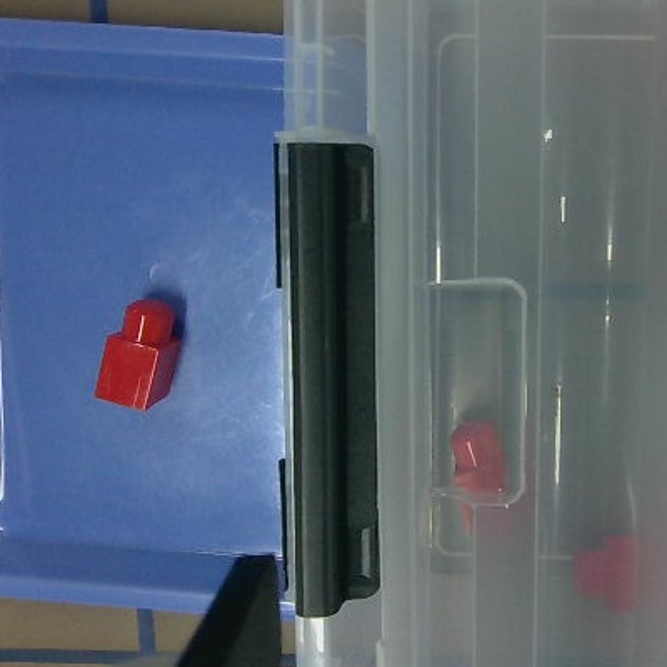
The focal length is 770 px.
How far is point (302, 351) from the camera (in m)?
0.275
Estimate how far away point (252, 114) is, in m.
0.430
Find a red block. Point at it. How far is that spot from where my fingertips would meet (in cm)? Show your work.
Where the fingertips would meet: at (509, 567), depth: about 16.0 cm
Red block: at (139, 361), depth: about 42.7 cm
Ahead = object depth - fingertip depth = 42.7 - 16.0 = 26.7 cm
Right of the fingertips: about -18.4 cm
Down from the fingertips: about -1.8 cm
Distance = sqrt(ahead^2 + right^2 + down^2) = sqrt(26.7^2 + (-18.4)^2 + (-1.8)^2) = 32.5 cm
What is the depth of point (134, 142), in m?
0.434
